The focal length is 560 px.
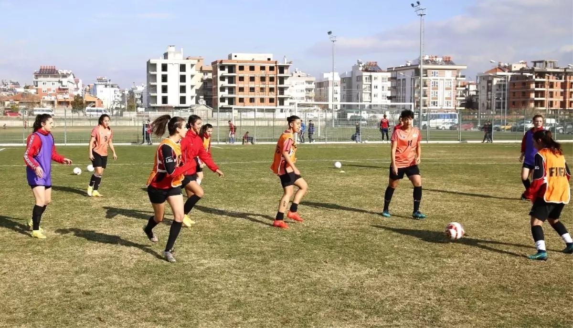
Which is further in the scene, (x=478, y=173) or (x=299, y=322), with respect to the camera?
(x=478, y=173)

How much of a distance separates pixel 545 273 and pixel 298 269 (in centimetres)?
305

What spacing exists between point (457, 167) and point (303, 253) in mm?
14577

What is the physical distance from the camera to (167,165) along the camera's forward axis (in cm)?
716

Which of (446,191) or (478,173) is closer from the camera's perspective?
(446,191)

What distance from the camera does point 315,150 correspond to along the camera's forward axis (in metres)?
31.8

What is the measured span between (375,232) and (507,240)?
6.75 feet

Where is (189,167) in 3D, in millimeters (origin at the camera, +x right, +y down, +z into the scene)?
(-1438, 46, 8336)

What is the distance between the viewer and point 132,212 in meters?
11.1

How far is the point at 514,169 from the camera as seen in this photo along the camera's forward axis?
20031mm

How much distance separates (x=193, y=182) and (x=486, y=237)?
478 cm

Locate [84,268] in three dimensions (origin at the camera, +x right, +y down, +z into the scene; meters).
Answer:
(-2.55, 1.33, 7.09)

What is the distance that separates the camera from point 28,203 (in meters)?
12.2

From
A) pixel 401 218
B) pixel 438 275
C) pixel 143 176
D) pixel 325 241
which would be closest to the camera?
pixel 438 275

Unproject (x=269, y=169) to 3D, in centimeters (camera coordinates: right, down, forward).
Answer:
(-60, 21, 1986)

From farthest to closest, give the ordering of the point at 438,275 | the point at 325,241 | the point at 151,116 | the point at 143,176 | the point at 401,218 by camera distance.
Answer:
the point at 151,116, the point at 143,176, the point at 401,218, the point at 325,241, the point at 438,275

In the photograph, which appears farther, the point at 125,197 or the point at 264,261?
the point at 125,197

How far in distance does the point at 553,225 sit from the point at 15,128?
183ft

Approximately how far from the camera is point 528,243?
8.55 meters

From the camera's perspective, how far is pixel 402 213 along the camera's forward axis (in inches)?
440

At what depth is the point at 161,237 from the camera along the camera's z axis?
8906mm

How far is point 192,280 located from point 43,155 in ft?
12.2

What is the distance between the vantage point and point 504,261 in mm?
7500
